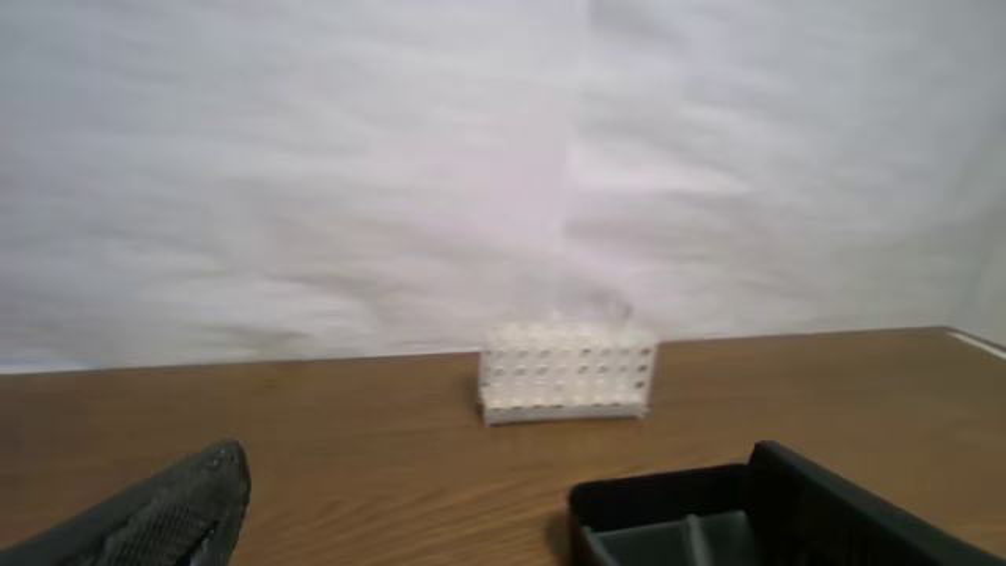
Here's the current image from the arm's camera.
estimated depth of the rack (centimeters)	52.7
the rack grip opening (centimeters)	10.2
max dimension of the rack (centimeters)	19.1
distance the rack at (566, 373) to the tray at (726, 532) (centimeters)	19.7
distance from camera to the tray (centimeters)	39.8
